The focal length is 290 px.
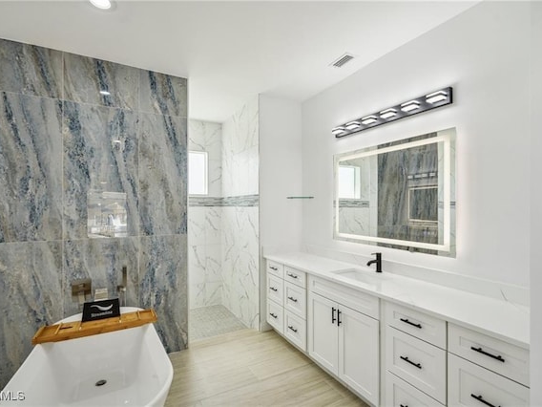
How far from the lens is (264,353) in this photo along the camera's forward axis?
9.46ft

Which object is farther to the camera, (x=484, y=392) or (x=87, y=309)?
(x=87, y=309)

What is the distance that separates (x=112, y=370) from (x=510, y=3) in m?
3.68

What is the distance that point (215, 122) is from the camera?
4489mm

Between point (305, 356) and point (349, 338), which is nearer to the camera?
point (349, 338)

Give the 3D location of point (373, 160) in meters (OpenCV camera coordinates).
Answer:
(0.96, -0.40, 2.70)

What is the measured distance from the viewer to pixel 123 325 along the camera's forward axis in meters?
2.27

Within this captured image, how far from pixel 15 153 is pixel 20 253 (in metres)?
0.81

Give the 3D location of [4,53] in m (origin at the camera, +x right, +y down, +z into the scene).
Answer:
(-2.14, -1.20, 2.24)

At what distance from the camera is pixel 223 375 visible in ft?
8.17

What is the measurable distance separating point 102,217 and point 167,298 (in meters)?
1.00

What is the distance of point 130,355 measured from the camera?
7.42ft

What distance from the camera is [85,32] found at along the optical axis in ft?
7.15

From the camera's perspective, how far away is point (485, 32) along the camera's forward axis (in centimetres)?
187

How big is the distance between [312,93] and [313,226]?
5.19ft

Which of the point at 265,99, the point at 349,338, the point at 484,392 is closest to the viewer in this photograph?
the point at 484,392

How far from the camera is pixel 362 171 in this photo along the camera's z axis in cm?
282

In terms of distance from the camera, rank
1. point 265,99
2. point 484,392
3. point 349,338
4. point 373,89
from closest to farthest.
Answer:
point 484,392, point 349,338, point 373,89, point 265,99

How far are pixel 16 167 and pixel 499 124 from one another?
3.51 metres

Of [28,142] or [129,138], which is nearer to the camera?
[28,142]

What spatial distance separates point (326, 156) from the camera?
129 inches

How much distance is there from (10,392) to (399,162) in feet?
9.66

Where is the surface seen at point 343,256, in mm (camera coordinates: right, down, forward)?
(742, 540, 2937)
